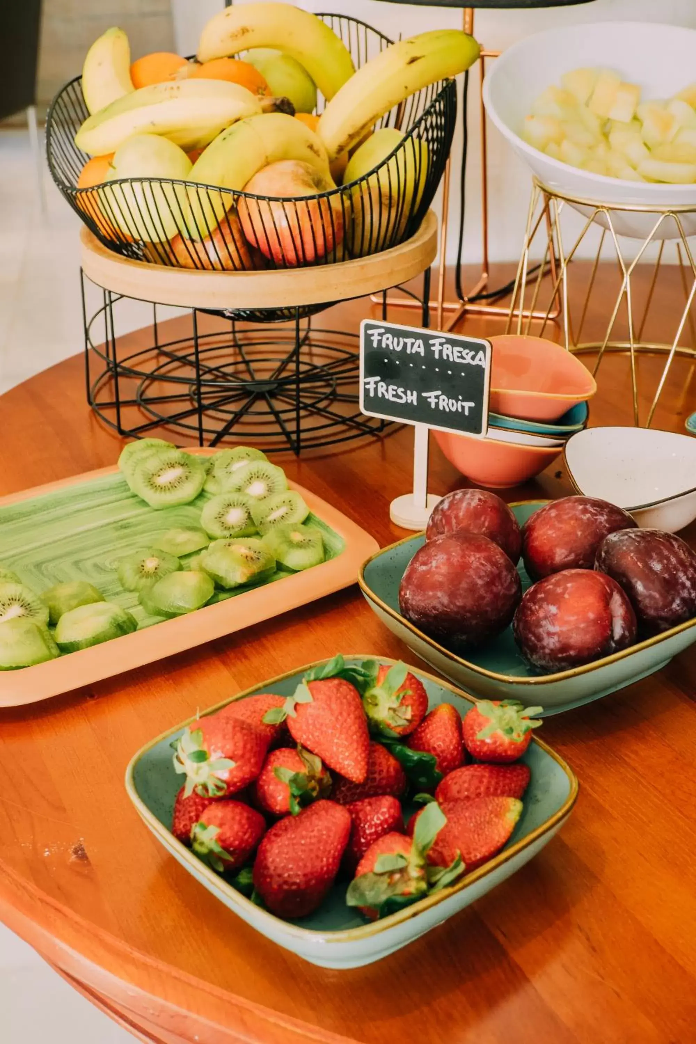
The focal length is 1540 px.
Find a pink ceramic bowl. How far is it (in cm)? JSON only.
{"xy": [495, 459], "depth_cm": 105.8}
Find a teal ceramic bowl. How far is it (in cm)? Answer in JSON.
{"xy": [335, 916], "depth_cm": 75.0}
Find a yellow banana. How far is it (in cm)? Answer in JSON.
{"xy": [169, 115], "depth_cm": 105.4}
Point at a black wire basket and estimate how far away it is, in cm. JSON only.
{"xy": [265, 218], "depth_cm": 102.8}
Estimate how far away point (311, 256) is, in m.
1.05
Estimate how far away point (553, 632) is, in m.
0.84
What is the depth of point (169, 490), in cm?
106.8
